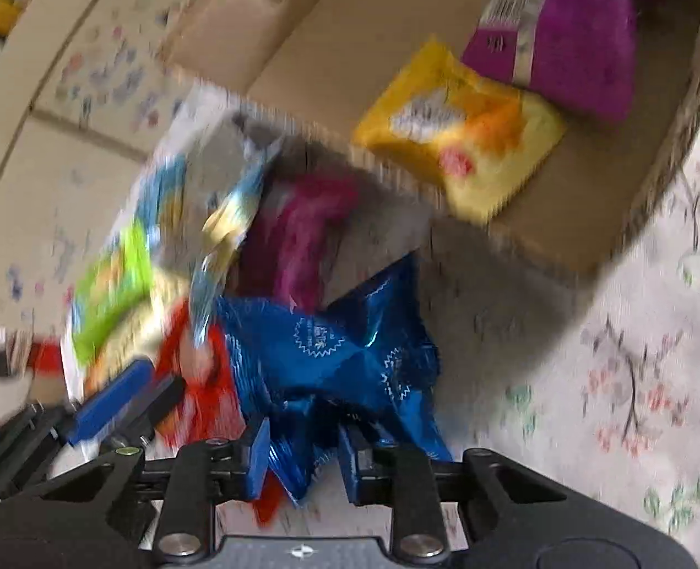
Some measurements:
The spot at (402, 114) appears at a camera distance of 0.175 meters.
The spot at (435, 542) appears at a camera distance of 0.054 meters.
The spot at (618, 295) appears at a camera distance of 0.135 meters.
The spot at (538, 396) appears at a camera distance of 0.143 meters.
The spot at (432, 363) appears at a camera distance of 0.161 meters.
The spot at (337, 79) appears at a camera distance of 0.223 meters.
